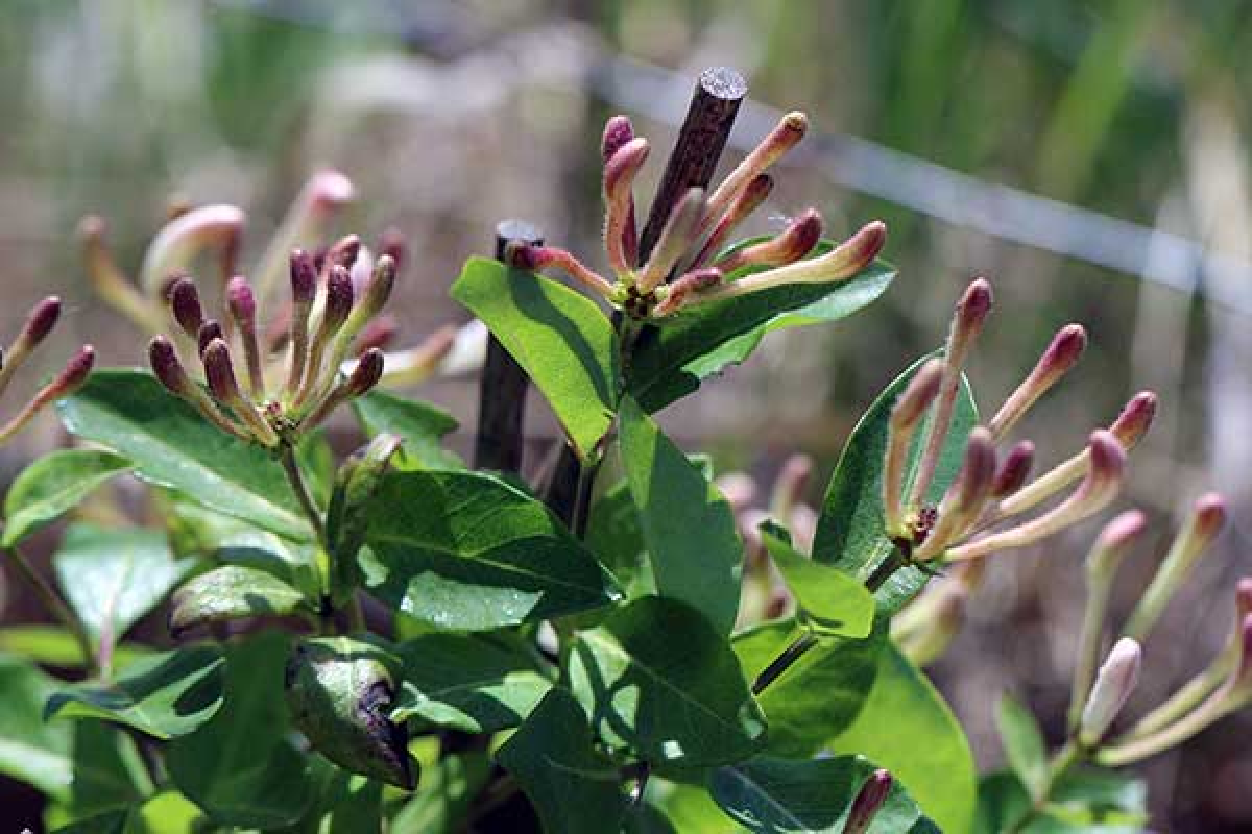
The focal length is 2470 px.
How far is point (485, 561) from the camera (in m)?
0.37
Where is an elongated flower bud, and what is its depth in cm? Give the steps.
Pixel: (1063, 511)
Endpoints: (948, 559), (1125, 457)
Span in pixels = sqrt((1125 - 948)**2 + (559 - 457)**2) = 204 px
True span ~ 2.9 cm
Distance from the camera = focal length * true span / span in pixels = 2470 * 2.9 / 204 = 35.1 cm
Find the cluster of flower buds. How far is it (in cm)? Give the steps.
Pixel: (268, 276)
Endpoints: (84, 242), (485, 334)
Span in pixels = sqrt((485 - 84)**2 + (334 - 242)**2) = 411 px
True span ~ 7.7 cm
Distance from the camera = focal length * true span / span in pixels = 2470 * 7.7 / 411 = 46.3 cm
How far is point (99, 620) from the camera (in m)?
0.46
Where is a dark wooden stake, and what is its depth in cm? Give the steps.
Pixel: (503, 382)
Endpoints: (495, 470), (516, 219)
Span in pixels = sqrt((516 - 495)**2 + (470 - 219)**2) = 252 px
True span ~ 4.4 cm
Distance from the camera = focal length * true span / span in pixels = 2470 * 4.4 / 252 = 43.1 cm
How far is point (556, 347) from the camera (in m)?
0.37
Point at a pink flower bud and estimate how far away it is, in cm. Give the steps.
Pixel: (1042, 378)
Endpoints: (994, 434), (1081, 328)
Span in pixels = sqrt((1081 - 994)**2 + (434 - 328)**2) = 137 px
True span ~ 2.1 cm
Distance from the camera = focal length * true span / span in pixels = 2470 * 2.1 / 137 = 37.9 cm
